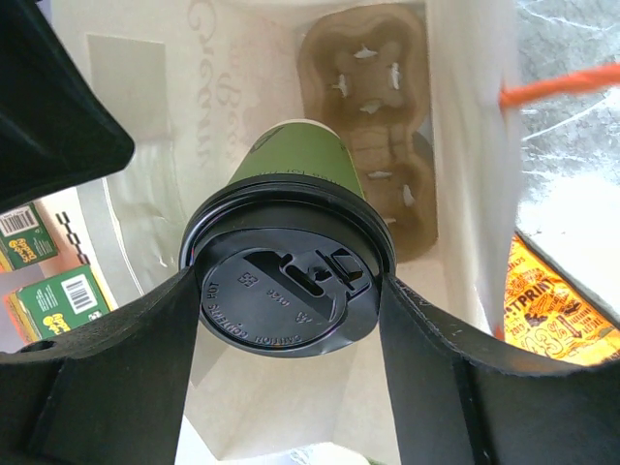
(1) Who is nearer to the camera, pixel <107, 44> or pixel <147, 345>? Use a full sentence.
Solution: In this photo, of pixel <107, 44> and pixel <147, 345>, the one closer to the camera is pixel <147, 345>.
(2) Who is nearer to the camera, pixel <256, 289> or pixel <26, 149>? Use a full sentence.
Solution: In this photo, of pixel <256, 289> and pixel <26, 149>, the one closer to the camera is pixel <26, 149>.
(3) Who is nearer to the camera, pixel <542, 26> or pixel <220, 244>? Use a full sentence.
Solution: In this photo, of pixel <542, 26> and pixel <220, 244>, the one closer to the camera is pixel <220, 244>.
(4) Range to pixel <566, 199>? Use a full sentence.
Solution: The z-distance from the camera to pixel <566, 199> is 303 mm.
(5) From pixel <26, 149>, how far is pixel <220, 244>? Use a full sentence.
Solution: Going straight from pixel <26, 149> to pixel <220, 244> covers 62 mm.
(6) Calculate the distance from pixel <542, 26> to pixel <566, 199>. Use a full sentence.
Solution: A string stretched from pixel <542, 26> to pixel <566, 199> would measure 132 mm.
